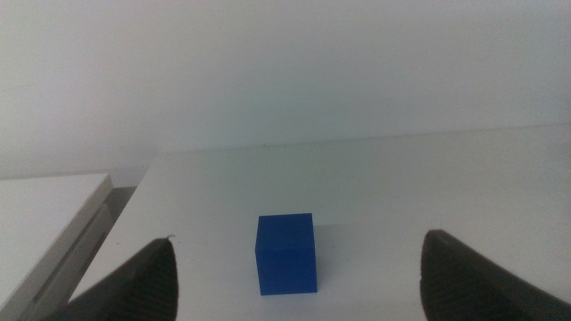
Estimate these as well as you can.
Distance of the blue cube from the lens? roughly 0.347 m
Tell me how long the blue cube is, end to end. roughly 0.069 m
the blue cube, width roughly 0.048 m
